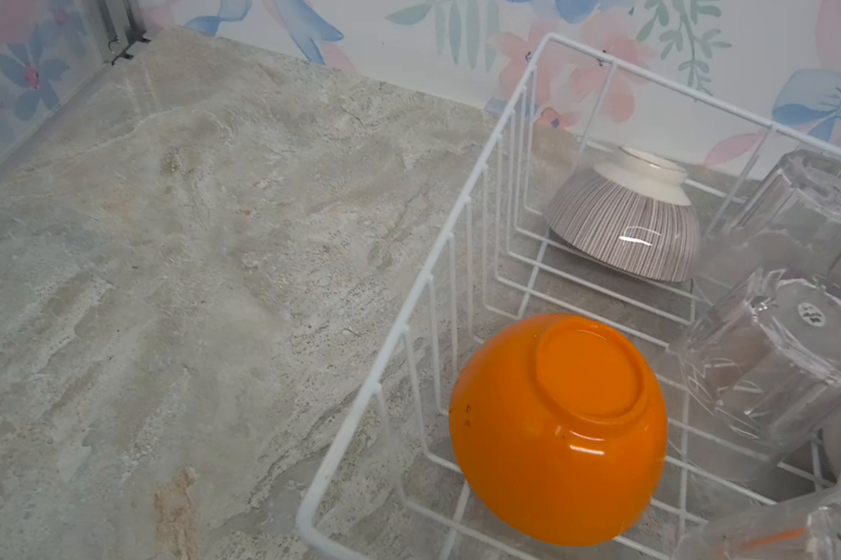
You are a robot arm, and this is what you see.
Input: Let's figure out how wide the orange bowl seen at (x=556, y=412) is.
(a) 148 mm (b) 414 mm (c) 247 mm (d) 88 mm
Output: (d) 88 mm
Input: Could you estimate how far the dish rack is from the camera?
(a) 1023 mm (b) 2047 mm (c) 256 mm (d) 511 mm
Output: (c) 256 mm
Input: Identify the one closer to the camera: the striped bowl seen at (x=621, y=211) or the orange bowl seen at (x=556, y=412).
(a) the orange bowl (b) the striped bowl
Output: (a) the orange bowl
